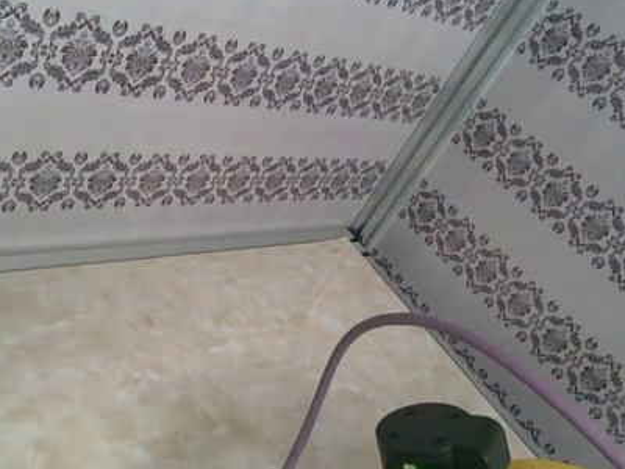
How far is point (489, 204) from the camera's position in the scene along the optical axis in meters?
0.841

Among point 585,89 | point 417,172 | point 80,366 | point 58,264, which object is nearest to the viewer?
point 80,366

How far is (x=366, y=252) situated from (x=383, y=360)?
241 millimetres

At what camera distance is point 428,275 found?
911 millimetres

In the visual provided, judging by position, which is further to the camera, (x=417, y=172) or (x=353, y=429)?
(x=417, y=172)

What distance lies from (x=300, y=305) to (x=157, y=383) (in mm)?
231

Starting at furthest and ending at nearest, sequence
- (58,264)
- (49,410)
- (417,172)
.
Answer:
(417,172) > (58,264) > (49,410)

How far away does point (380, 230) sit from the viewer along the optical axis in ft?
3.125

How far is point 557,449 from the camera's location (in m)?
0.794

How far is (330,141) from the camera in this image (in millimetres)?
784

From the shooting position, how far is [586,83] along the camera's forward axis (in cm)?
75.2

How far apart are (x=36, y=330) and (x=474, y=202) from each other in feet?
1.917

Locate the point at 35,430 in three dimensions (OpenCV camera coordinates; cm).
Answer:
(-21.1, 15.0, 43.9)

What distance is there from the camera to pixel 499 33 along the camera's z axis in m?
0.802

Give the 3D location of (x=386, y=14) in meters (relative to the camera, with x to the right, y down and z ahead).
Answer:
(0.078, -0.235, 0.687)

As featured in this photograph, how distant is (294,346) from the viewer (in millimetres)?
661

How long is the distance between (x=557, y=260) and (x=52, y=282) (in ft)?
1.921

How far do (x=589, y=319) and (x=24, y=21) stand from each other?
26.72 inches

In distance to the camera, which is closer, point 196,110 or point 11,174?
point 11,174

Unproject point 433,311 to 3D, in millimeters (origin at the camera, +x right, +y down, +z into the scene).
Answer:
(170, 111, 907)

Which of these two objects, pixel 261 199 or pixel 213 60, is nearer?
pixel 213 60

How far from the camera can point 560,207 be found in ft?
2.558

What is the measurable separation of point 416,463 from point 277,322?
0.346m
